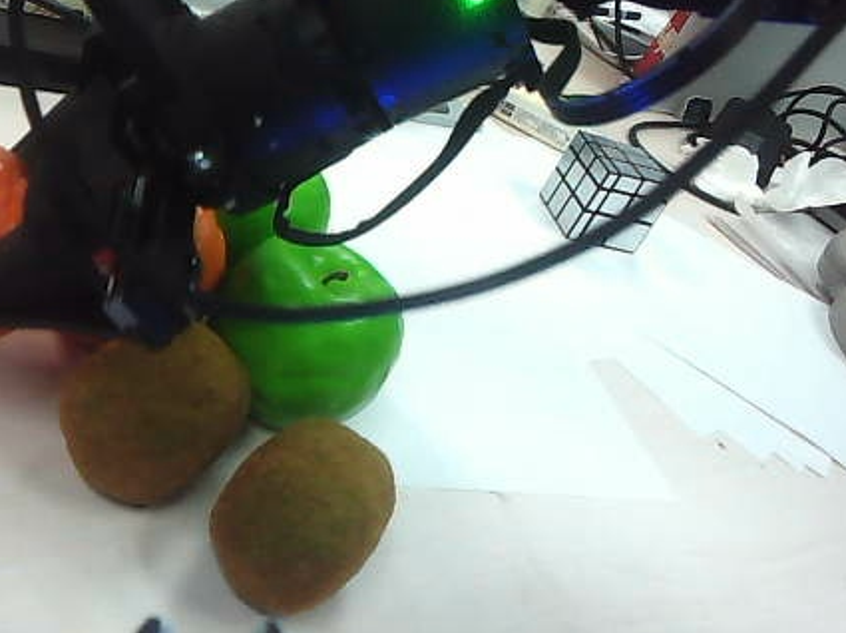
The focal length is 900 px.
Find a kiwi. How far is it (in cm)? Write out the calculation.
Pixel: (303, 514)
Edge pixels: (230, 587), (371, 446)
Span in the image = √((371 - 230)² + (587 - 446)²) = 199 px
Physical span ≈ 6.6 cm
Distance = focal length · physical span / span in the image = 900 · 6.6 / 199 = 29.8 cm
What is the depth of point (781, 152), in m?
0.92
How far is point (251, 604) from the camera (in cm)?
29.6
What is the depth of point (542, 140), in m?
0.77
